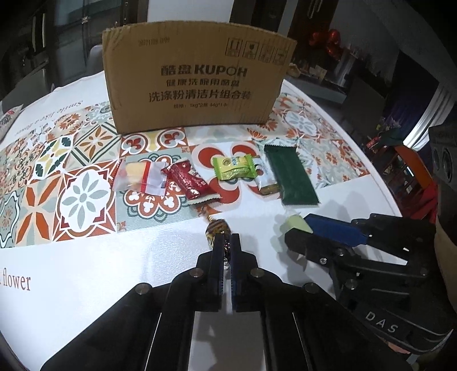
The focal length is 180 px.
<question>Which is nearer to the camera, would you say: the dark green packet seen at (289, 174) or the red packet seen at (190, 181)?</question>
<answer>the red packet</answer>
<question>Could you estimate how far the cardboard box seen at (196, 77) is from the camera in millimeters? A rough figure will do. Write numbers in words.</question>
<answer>one hundred seventy millimetres</answer>
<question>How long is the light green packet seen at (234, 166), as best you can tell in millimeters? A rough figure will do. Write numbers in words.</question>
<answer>forty-seven millimetres</answer>
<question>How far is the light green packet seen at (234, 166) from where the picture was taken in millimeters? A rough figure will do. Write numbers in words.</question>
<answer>one hundred ninety millimetres</answer>
